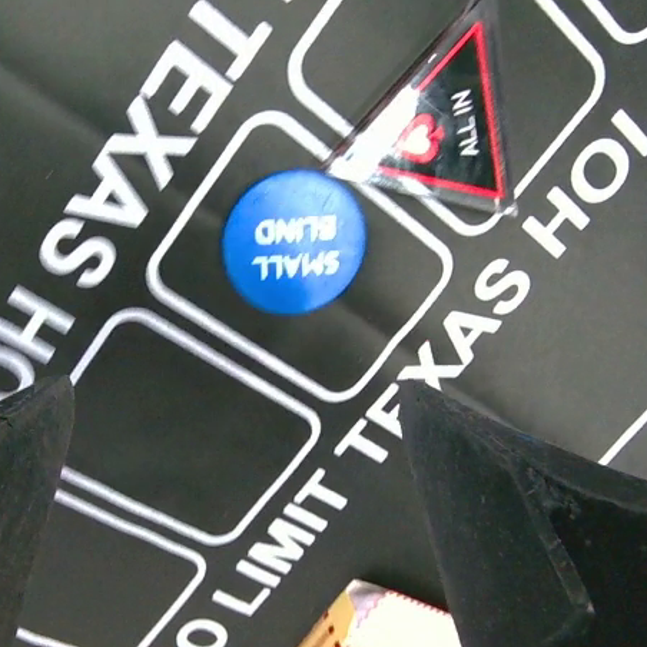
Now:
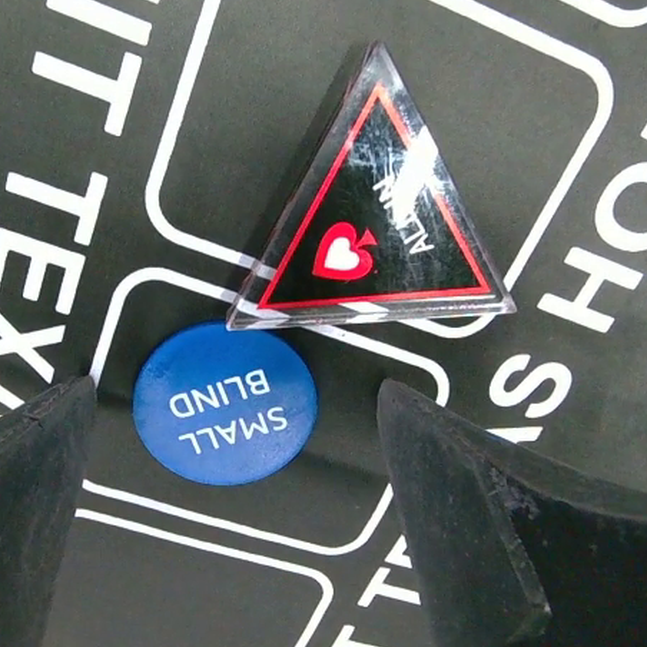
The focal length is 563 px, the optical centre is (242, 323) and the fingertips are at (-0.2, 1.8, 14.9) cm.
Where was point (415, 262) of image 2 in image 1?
[464, 161]
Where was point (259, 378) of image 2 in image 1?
[328, 226]
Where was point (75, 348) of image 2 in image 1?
[195, 162]
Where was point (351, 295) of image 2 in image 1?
[416, 173]
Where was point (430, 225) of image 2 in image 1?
[481, 135]
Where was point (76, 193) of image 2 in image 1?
[243, 34]
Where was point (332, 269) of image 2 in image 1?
[409, 150]
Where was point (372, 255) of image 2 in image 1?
[439, 146]
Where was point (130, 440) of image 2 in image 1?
[214, 253]
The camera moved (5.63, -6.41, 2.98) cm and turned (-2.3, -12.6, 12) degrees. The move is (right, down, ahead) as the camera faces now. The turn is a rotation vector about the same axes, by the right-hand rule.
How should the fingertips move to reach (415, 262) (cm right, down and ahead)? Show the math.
In image 1: (464, 161)
Lens distortion: small
Corrected for the turn = (464, 161) rotated by (2.3, 12.6, -12) degrees = (579, 53)
Parallax in y = 53 - 262 = -209 px
Pixels from centre = 53 - 323 = -270 px
Depth = (focal length * move down - pixels from centre * move ahead) / parallax = (563 * (-6.41) - (-270) * 2.98) / (-209) = (-3608.83 - (-804.6)) / (-209) = -2804.23 / (-209) = 13.4 cm
Right of the camera = (x - centre x) * depth / focal length = (415 - 242) * 13.4 / 563 = 4.1 cm
Down from the camera = (y - centre y) * depth / focal length = (262 - 323) * 13.4 / 563 = -1.5 cm
Offset = (right, down, depth) - fingertips = (4.1, -1.5, 13.4) - (-0.2, 1.8, 14.9) = (4.3, -3.3, -1.5) cm
Would the fingertips close on that exact spot? no
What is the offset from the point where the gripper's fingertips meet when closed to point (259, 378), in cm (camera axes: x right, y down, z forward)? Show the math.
In image 1: (328, 226)
Lens distortion: small
Corrected for the turn = (328, 226) rotated by (2.3, 12.6, -12) degrees = (435, 166)
Parallax in y = 166 - 378 = -212 px
Pixels from centre = 166 - 323 = -157 px
Depth = (focal length * move down - pixels from centre * move ahead) / parallax = (563 * (-6.41) - (-157) * 2.98) / (-212) = (-3608.83 - (-467.86)) / (-212) = -3140.97 / (-212) = 14.8 cm
Right of the camera = (x - centre x) * depth / focal length = (259 - 242) * 14.8 / 563 = 0.4 cm
Down from the camera = (y - centre y) * depth / focal length = (378 - 323) * 14.8 / 563 = 1.4 cm
Offset = (right, down, depth) - fingertips = (0.4, 1.4, 14.8) - (-0.2, 1.8, 14.9) = (0.6, -0.4, -0.1) cm
Would the fingertips close on that exact spot? yes
